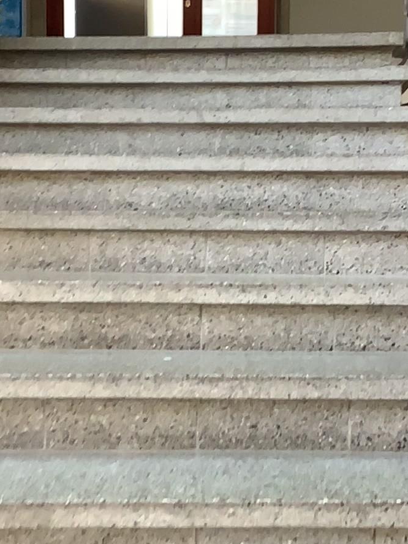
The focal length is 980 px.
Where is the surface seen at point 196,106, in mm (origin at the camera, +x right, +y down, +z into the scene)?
(-25, -536, 3169)

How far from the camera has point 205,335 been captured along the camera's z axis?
218cm

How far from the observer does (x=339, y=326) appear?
220 cm

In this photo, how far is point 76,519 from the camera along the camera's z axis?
164 cm

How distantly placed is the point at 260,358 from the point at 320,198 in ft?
2.54

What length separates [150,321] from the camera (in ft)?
7.26

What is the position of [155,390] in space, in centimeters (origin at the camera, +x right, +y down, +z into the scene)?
(-10, 24, 197)

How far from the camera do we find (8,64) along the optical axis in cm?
356

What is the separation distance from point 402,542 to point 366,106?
1.79 meters

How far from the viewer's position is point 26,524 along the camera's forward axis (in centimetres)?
164

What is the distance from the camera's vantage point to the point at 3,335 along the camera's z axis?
2.19 metres

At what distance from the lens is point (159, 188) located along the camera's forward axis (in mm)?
2808

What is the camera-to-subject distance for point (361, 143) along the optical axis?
116 inches

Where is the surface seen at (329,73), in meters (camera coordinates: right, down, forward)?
(0.42, -0.67, 3.32)

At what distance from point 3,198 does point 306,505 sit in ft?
5.09
